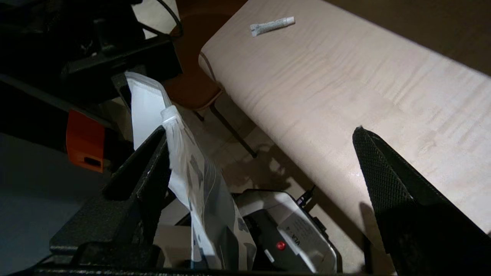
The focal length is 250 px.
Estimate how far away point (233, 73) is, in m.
0.427
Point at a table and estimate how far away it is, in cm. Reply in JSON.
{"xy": [345, 96], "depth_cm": 32.8}
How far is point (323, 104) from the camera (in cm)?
33.8
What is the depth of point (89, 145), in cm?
47.8
